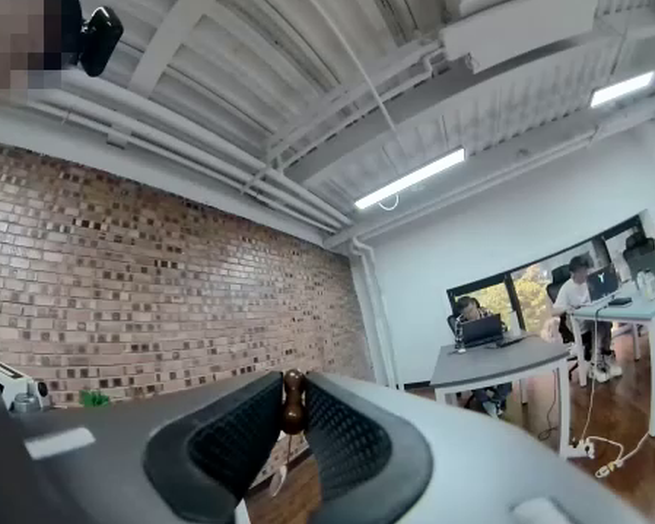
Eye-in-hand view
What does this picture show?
A gripper holds a small brown rounded object above a desk, in a room with a brick wall where people sit working on laptops in the background.
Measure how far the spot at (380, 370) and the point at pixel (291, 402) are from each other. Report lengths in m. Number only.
3.67
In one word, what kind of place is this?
Office
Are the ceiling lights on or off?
Switched on
